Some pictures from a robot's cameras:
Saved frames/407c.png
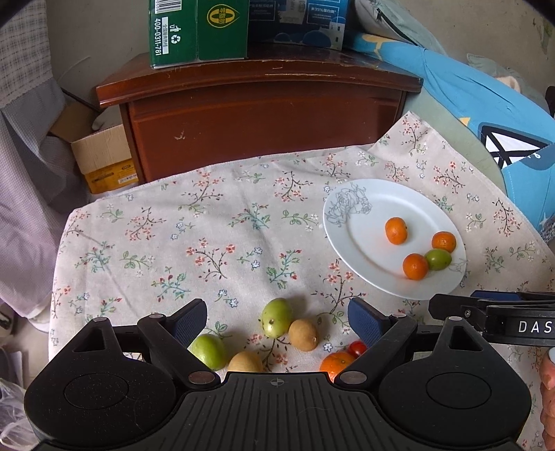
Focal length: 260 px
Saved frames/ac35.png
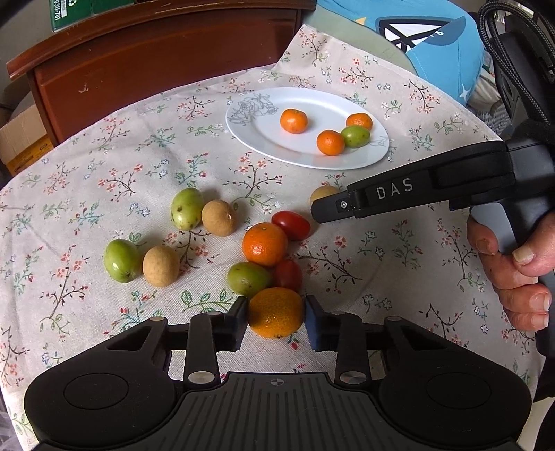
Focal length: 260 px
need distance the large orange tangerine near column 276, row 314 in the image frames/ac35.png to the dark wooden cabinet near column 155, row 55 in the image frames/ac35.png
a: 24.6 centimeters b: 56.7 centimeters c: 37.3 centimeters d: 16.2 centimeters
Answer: c
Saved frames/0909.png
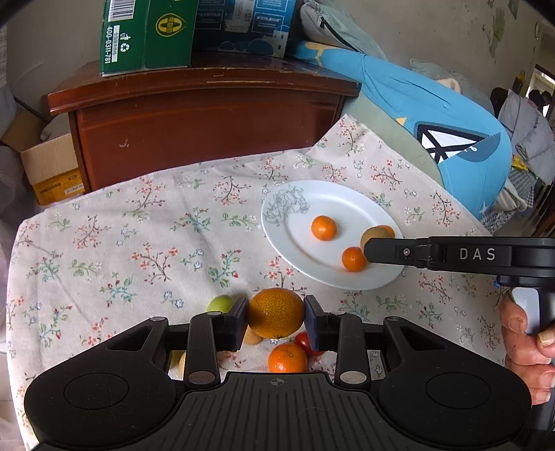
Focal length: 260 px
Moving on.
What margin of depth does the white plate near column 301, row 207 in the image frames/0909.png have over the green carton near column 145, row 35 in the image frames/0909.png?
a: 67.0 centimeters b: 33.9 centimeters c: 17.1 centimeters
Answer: c
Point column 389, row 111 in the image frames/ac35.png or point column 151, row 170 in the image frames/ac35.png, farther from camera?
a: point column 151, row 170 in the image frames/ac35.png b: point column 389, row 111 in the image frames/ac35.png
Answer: b
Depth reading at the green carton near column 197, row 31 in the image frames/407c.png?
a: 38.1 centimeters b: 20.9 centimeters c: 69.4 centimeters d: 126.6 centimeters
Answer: b
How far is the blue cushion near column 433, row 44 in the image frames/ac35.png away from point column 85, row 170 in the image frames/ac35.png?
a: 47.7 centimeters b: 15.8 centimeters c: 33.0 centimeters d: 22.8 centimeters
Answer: a
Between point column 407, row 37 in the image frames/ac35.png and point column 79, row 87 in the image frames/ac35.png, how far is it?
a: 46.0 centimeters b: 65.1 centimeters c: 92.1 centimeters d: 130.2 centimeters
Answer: a
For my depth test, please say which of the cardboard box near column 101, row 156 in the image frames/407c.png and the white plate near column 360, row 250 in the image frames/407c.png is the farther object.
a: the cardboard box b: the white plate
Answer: a
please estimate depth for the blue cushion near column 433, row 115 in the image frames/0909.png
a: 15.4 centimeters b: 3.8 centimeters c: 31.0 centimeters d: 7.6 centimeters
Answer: c
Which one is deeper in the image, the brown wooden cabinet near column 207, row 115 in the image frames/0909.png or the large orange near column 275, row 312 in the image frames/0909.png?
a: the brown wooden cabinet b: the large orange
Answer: a
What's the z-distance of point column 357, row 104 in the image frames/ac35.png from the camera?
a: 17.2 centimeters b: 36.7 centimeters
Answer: b
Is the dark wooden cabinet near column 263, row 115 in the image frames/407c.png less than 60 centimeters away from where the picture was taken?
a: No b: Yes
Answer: b
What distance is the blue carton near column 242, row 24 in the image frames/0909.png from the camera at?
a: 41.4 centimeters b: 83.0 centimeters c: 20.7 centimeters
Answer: a
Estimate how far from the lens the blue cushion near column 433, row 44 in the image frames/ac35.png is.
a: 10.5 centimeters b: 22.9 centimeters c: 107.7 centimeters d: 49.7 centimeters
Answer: b
